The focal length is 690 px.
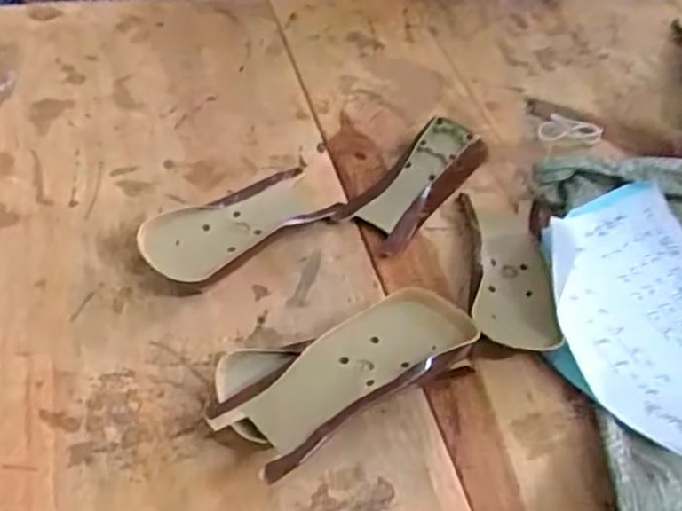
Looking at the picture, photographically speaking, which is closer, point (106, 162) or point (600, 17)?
point (106, 162)

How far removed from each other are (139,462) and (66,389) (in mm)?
51

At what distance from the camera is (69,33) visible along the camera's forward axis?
501mm

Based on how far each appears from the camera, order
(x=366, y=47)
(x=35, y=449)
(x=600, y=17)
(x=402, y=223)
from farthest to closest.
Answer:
1. (x=600, y=17)
2. (x=366, y=47)
3. (x=402, y=223)
4. (x=35, y=449)

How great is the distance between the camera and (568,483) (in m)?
0.315

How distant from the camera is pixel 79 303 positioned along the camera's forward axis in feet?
1.147

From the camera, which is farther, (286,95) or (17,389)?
(286,95)

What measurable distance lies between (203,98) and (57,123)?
9.6 centimetres

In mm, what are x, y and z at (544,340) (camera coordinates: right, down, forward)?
(101, 42, 342)

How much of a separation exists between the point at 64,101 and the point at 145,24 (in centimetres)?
10.5

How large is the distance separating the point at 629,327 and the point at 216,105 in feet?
0.972

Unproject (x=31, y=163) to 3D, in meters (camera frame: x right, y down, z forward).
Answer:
(-0.183, -0.054, 0.409)

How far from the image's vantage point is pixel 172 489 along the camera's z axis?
292 mm

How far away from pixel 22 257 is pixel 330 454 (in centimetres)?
19.5

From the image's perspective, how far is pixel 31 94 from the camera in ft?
1.468

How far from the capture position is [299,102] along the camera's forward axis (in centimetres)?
48.0

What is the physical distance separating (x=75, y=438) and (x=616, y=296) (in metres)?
0.282

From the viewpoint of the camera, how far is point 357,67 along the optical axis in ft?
1.705

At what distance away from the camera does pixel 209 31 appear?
1.715ft

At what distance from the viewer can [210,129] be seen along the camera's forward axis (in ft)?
1.486

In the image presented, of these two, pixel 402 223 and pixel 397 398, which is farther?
pixel 402 223

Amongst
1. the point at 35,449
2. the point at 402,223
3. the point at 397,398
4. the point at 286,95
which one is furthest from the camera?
the point at 286,95

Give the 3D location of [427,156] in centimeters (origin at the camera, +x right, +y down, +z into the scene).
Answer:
(5.4, -6.2, 43.5)
